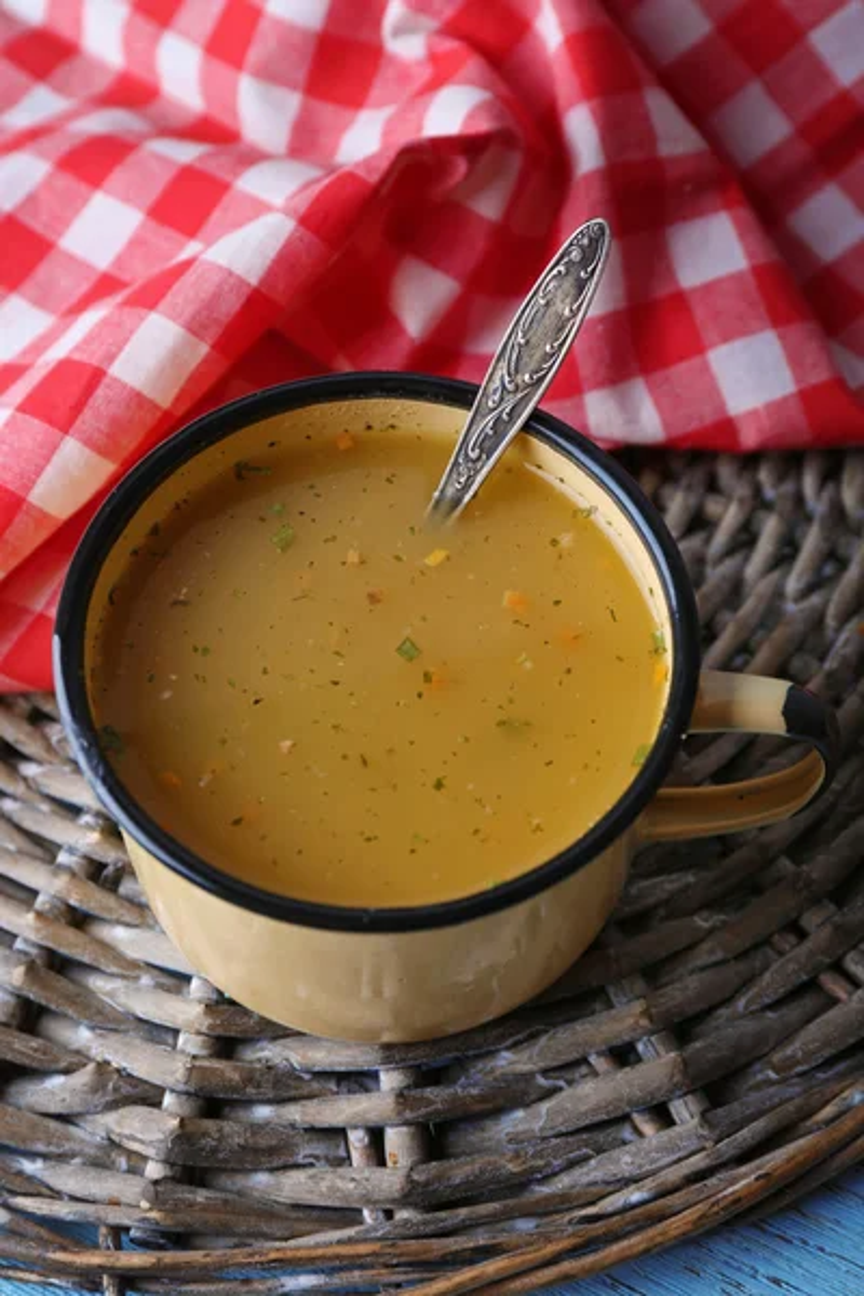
(1) Tell me the width of the yellow enamel mug located at [482, 925] in the real world. (in centimetres) Tell me briefly.
Solution: Somewhere near 10.1 cm.
